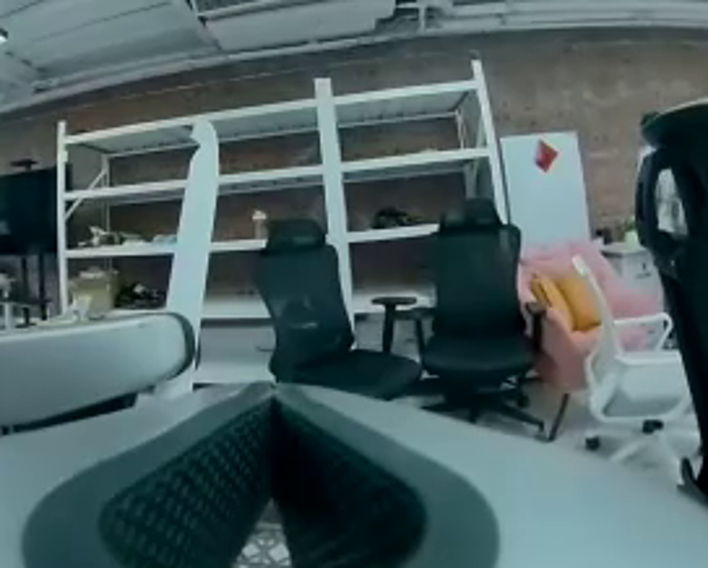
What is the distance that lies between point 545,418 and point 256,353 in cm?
167.8

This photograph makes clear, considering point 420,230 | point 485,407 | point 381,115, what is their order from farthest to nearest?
point 381,115
point 420,230
point 485,407

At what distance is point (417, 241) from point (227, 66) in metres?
1.906

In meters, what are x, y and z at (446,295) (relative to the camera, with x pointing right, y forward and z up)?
(0.447, 1.956, -0.063)

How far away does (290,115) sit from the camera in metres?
2.250

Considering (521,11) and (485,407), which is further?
(521,11)

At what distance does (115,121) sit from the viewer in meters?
2.573

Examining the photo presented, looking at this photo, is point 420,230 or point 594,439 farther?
point 420,230

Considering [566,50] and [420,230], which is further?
[566,50]

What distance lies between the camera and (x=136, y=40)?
237.1 centimetres

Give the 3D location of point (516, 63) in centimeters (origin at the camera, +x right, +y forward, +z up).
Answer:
(125.2, 253.1, 152.5)

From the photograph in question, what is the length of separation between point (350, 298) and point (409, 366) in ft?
1.893

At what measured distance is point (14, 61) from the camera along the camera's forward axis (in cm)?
220.6

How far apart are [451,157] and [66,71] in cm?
331.3

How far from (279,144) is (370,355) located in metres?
1.631

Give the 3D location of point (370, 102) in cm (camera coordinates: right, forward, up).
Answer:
(12.6, 216.9, 105.5)

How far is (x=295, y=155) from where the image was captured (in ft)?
8.565

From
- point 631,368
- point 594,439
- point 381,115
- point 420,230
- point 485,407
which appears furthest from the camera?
point 381,115

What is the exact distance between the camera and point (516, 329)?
184.9cm

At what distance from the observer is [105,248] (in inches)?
87.40

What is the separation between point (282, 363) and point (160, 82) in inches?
95.72

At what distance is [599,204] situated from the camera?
261.6cm

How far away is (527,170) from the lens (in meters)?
2.106
